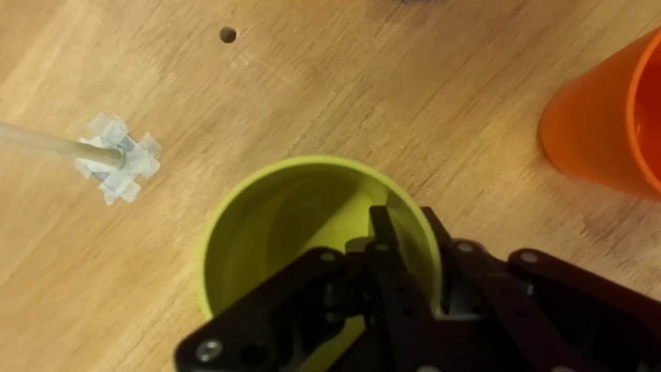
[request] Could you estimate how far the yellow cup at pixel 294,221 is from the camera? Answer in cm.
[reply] About 19.8 cm.
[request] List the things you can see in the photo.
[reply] A yellow-green cup, an orange cup, a black gripper, a pale rod held down with tape, and a wooden surface with a small hole in it.
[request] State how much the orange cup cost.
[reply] I can't tell what the orange cup cost from a photo.
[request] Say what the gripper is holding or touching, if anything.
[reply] The rim of the yellow-green cup
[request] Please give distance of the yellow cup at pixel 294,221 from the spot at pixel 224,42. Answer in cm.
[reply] About 11.3 cm.
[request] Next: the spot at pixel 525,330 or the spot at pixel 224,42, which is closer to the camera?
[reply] The spot at pixel 525,330.
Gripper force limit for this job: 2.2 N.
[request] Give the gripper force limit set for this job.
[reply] 2.2 N
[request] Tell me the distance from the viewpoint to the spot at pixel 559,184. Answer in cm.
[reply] About 21.7 cm.
